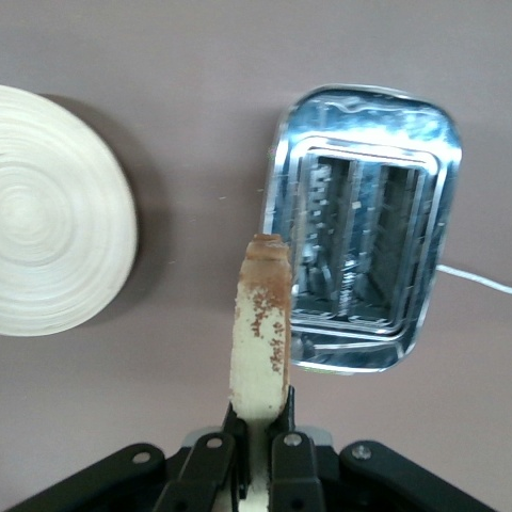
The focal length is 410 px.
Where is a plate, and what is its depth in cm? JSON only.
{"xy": [43, 216], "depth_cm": 51.0}
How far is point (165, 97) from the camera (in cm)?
48.7
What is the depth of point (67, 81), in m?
0.483
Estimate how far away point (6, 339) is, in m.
0.573
